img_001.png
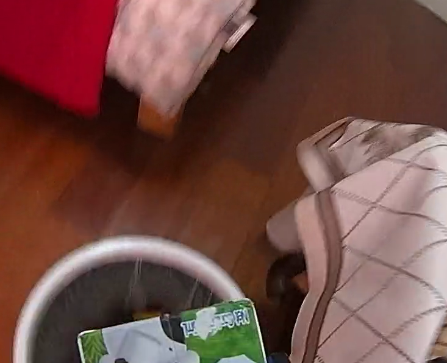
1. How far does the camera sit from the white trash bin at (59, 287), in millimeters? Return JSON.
{"result_mm": 343}
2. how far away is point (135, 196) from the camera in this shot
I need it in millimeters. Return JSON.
{"result_mm": 717}
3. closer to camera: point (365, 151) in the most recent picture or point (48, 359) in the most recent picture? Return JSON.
{"result": "point (48, 359) in the most recent picture"}
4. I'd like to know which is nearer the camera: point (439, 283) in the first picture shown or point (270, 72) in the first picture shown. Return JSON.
{"result": "point (439, 283) in the first picture shown"}
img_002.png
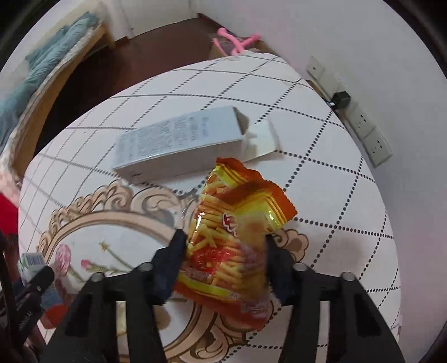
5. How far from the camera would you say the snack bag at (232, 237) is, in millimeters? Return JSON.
{"result_mm": 98}
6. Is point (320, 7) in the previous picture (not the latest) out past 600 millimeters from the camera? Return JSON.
{"result": true}
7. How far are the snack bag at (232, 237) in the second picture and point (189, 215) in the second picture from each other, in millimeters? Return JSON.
{"result_mm": 50}
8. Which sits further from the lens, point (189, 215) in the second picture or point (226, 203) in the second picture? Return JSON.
{"result": "point (189, 215) in the second picture"}
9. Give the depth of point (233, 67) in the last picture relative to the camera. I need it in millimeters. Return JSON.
{"result_mm": 196}
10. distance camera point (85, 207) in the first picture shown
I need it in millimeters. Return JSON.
{"result_mm": 674}
